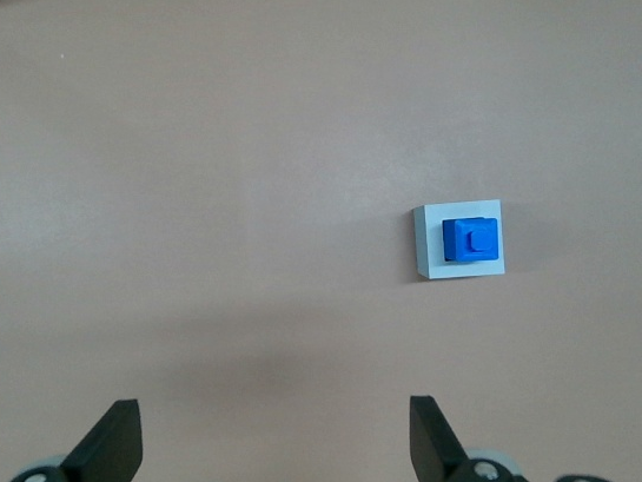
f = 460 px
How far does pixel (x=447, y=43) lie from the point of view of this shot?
0.624 m from the camera.
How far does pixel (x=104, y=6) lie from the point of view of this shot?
0.639 m from the camera.
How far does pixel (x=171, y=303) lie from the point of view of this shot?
0.648 m from the camera.
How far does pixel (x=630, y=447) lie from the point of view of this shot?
0.629 m from the camera.
